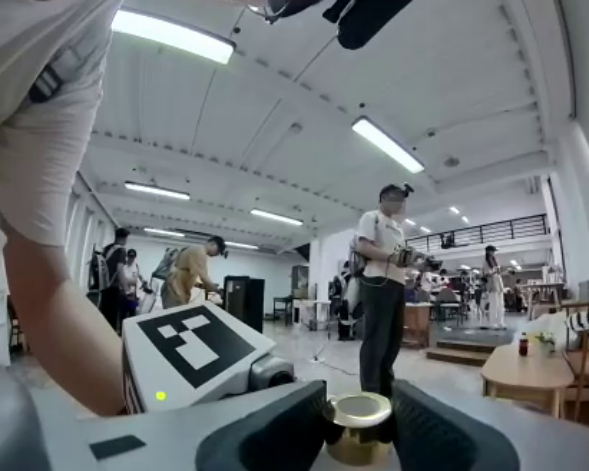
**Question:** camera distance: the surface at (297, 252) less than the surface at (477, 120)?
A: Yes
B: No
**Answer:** B: No

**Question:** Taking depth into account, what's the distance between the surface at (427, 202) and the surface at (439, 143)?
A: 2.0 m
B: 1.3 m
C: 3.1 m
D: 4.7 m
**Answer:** B: 1.3 m

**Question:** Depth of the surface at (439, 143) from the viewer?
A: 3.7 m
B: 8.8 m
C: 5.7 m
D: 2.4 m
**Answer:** D: 2.4 m

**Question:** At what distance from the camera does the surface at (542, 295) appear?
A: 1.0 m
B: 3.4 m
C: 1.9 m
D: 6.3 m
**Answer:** C: 1.9 m

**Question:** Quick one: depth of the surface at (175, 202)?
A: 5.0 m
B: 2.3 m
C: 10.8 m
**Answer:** A: 5.0 m

